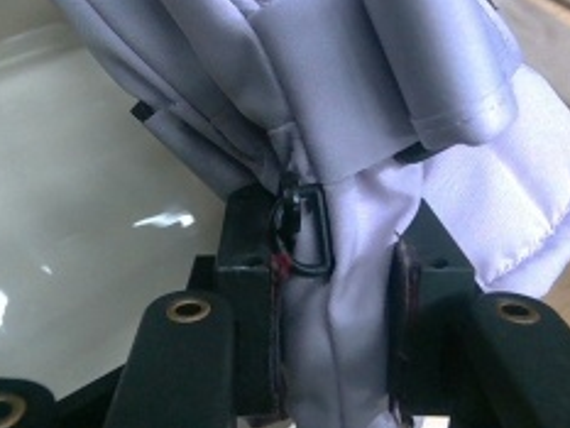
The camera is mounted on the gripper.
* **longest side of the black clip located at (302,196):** 16mm
